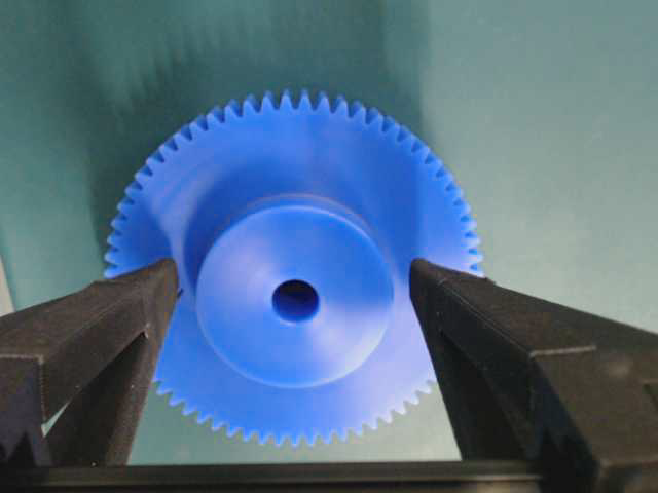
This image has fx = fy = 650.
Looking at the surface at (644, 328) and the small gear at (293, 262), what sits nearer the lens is the small gear at (293, 262).
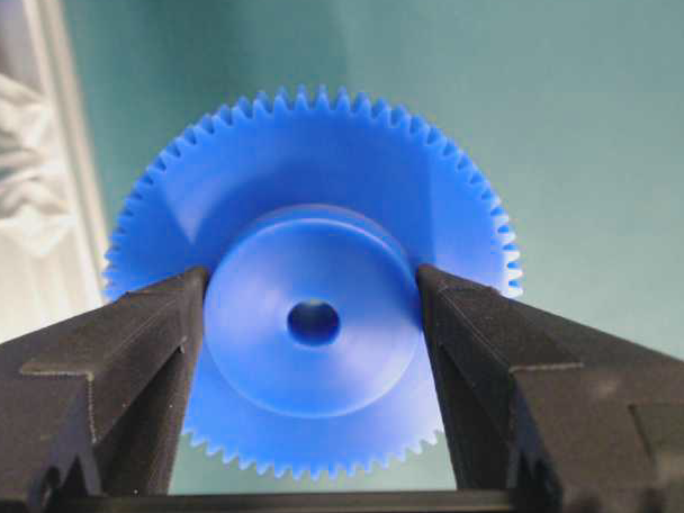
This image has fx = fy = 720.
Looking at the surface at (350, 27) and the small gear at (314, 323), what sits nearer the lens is the small gear at (314, 323).
